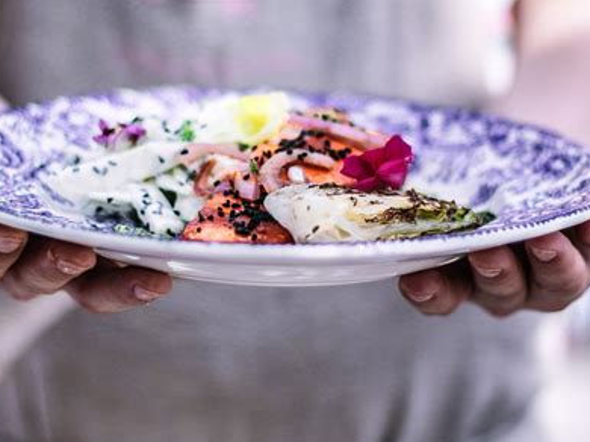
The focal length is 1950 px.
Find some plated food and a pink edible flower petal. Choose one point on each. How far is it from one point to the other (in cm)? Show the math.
Plated food: at (437, 171), depth ~ 81.0 cm
Pink edible flower petal: at (380, 165), depth ~ 75.4 cm
Offset across the image ~ 2.8 cm
Depth offset = 81.0 - 75.4 = 5.6 cm
Straight-line distance = sqrt(offset across the image**2 + depth offset**2) = sqrt(2.8**2 + 5.6**2) = 6.3 cm
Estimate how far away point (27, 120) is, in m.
0.791
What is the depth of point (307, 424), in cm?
86.6
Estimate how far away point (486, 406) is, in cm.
88.6
